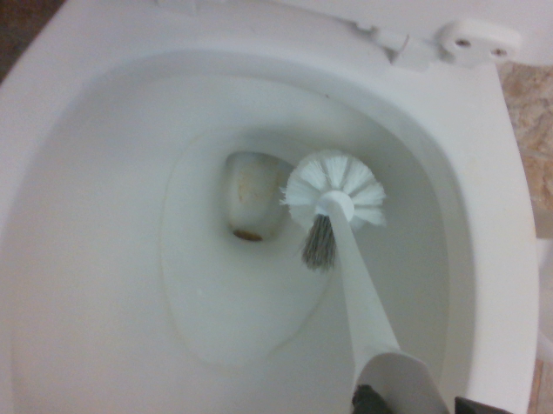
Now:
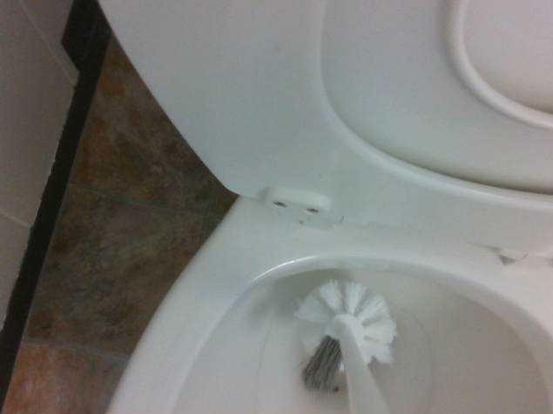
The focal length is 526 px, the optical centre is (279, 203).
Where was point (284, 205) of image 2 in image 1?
out of view
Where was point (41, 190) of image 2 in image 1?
out of view
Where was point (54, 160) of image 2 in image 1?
out of view
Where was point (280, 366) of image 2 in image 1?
[186, 209]
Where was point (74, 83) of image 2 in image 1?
out of view
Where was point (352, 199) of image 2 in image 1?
out of view
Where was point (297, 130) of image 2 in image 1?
out of view
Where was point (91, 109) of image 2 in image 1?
out of view
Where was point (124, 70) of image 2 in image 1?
out of view
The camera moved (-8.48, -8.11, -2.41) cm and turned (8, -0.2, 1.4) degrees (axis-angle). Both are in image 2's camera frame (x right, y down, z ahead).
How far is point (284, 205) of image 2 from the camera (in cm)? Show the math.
Same point in image 1: out of view, so can't triangulate
Estimated depth: about 29.5 cm
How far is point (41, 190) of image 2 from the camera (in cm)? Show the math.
Same point in image 1: out of view, so can't triangulate
Estimated depth: about 59.5 cm
